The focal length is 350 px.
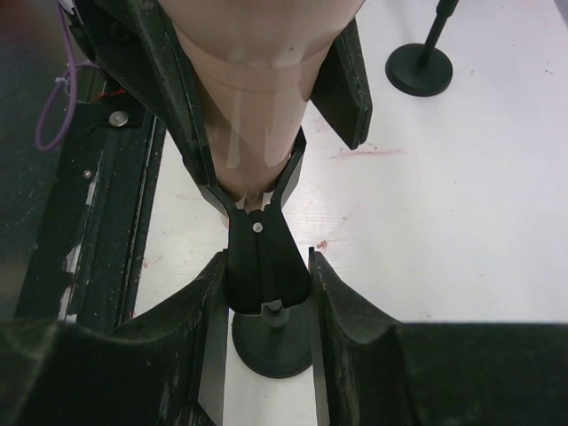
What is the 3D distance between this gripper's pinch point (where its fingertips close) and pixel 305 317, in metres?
0.280

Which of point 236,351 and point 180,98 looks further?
point 236,351

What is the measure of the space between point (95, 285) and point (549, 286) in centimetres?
57.4

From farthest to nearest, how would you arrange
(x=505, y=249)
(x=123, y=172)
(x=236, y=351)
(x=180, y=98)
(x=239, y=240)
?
(x=123, y=172) > (x=505, y=249) > (x=236, y=351) > (x=239, y=240) > (x=180, y=98)

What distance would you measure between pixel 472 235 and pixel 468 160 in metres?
0.122

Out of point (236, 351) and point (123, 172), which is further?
point (123, 172)

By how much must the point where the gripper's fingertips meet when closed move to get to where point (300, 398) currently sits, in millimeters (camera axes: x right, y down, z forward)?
(22, 183, 234)

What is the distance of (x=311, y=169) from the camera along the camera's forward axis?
50.6 cm

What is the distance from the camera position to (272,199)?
0.147 meters

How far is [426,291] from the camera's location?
0.432 meters

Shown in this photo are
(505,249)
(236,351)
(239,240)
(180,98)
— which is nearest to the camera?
(180,98)

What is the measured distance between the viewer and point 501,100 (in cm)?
56.2

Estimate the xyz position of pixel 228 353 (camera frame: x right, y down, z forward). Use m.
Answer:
(-0.067, 0.161, 0.402)

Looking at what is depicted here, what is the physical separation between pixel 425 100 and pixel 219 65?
0.563 meters

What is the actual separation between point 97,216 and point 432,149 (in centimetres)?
49.2

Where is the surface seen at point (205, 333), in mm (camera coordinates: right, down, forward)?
(-22, 32, 93)

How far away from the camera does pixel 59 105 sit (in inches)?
21.82

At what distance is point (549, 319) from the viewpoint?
0.418 meters

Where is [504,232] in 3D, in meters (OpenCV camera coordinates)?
(0.294, 0.023, 0.466)

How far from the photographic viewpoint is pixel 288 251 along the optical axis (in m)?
0.132

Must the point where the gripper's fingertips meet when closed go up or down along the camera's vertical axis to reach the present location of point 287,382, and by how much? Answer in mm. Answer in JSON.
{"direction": "down", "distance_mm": 168}

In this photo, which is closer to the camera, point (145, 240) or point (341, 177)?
point (145, 240)

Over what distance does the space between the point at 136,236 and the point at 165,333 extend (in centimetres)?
43.2

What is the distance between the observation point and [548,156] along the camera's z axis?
0.517 metres

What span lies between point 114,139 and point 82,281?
0.718 feet

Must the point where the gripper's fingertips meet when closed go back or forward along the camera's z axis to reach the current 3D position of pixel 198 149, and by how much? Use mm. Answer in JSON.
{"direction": "back", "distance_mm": 68}

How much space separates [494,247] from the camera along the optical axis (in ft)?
1.499
